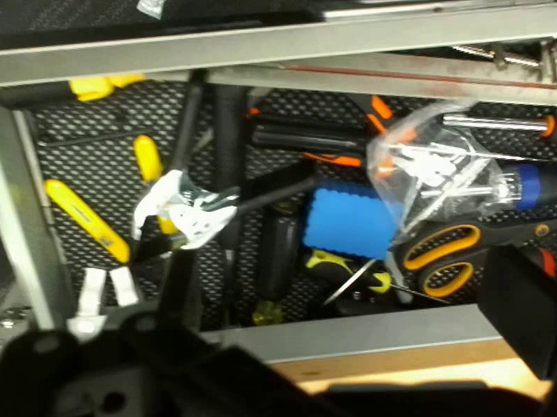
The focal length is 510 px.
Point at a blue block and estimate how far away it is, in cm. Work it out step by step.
Pixel: (351, 220)
Endpoints: (304, 209), (395, 228)
Size in the image = √((395 − 304)² + (228 − 209)²) = 93 px
Actual size ≈ 7.2 cm
Depth = focal length × actual size / size in the image = 510 × 7.2 / 93 = 39.5 cm
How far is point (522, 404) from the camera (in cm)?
8.9
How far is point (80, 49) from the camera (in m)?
0.29
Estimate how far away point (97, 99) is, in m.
0.35
